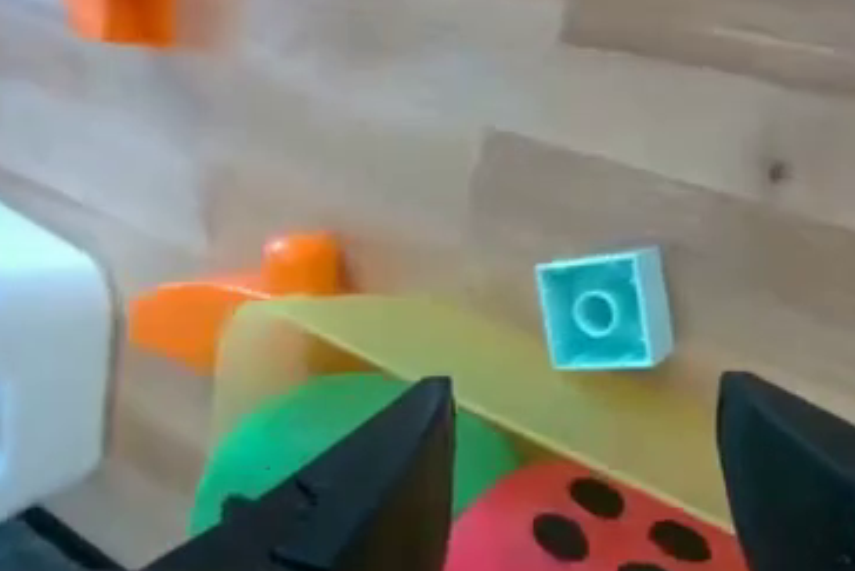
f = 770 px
[request] will need to grip the small teal block located at (604,294), how wide is it
Give it in mm.
[reply] 35 mm
[request] From this vantage point, how far off is the small teal block located at (604,294)? Give it in mm.
[reply] 217 mm
